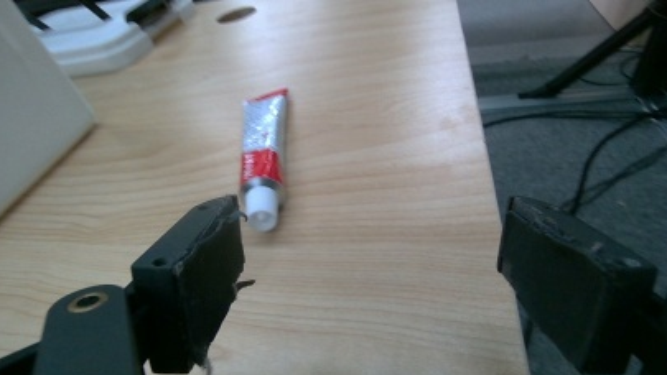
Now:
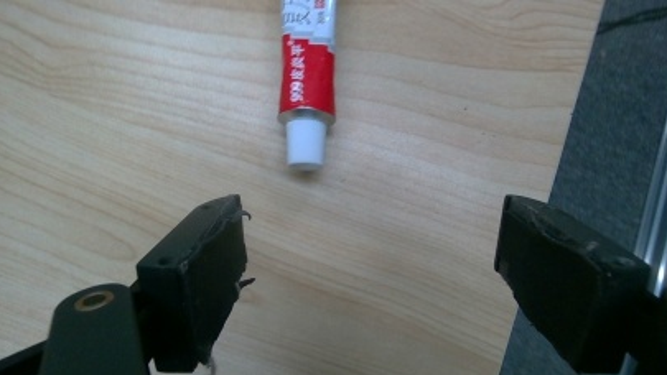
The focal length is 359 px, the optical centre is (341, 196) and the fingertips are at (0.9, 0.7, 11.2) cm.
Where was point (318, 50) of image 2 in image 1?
[264, 151]
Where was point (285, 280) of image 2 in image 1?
[255, 328]
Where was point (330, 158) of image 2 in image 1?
[290, 224]
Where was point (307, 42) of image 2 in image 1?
[257, 151]
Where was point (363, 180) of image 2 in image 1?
[319, 231]
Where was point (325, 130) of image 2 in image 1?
[276, 195]
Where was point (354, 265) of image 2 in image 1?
[323, 298]
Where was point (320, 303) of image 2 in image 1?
[292, 343]
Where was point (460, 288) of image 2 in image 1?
[440, 292]
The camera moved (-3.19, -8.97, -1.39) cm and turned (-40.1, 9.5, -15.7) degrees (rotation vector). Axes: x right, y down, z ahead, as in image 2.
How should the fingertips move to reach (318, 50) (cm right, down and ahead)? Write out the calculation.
Match in image 1: (264, 151)
Lens distortion: small
With the camera's turn undone = (264, 151) rotated by (40.1, -9.5, 15.7) degrees = (212, -256)
Shift in y = -256 − 50 = -306 px
Pixels from centre = -256 − 196 = -452 px
Depth = (focal length × move down − pixels from centre × move ahead) ÷ shift = (359 × (-8.97) − (-452) × (-1.39)) ÷ (-306) = (-3220.23 − 628.28) ÷ (-306) = -3848.51 ÷ (-306) = 12.6 cm
Right of the camera = (x − centre x) × depth ÷ focal length = (318 − 341) × 12.6 ÷ 359 = -0.8 cm
Down from the camera = (y − centre y) × depth ÷ focal length = (50 − 196) × 12.6 ÷ 359 = -5.1 cm
Offset = (right, down, depth) − fingertips = (-0.8, -5.1, 12.6) − (0.9, 0.7, 11.2) = (-1.7, -5.8, 1.4) cm
Between the fingers? no
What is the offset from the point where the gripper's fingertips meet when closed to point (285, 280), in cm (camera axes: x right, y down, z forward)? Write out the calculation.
Match in image 1: (255, 328)
Lens distortion: small
With the camera's turn undone = (255, 328) rotated by (40.1, -9.5, 15.7) degrees = (186, 28)
Shift in y = 28 − 280 = -252 px
Pixels from centre = 28 − 196 = -168 px
Depth = (focal length × move down − pixels from centre × move ahead) ÷ shift = (359 × (-8.97) − (-168) × (-1.39)) ÷ (-252) = (-3220.23 − 233.52) ÷ (-252) = -3453.75 ÷ (-252) = 13.7 cm
Right of the camera = (x − centre x) × depth ÷ focal length = (285 − 341) × 13.7 ÷ 359 = -2.1 cm
Down from the camera = (y − centre y) × depth ÷ focal length = (280 − 196) × 13.7 ÷ 359 = 3.2 cm
Offset = (right, down, depth) − fingertips = (-2.1, 3.2, 13.7) − (0.9, 0.7, 11.2) = (-3.0, 2.5, 2.5) cm
Between the fingers? no
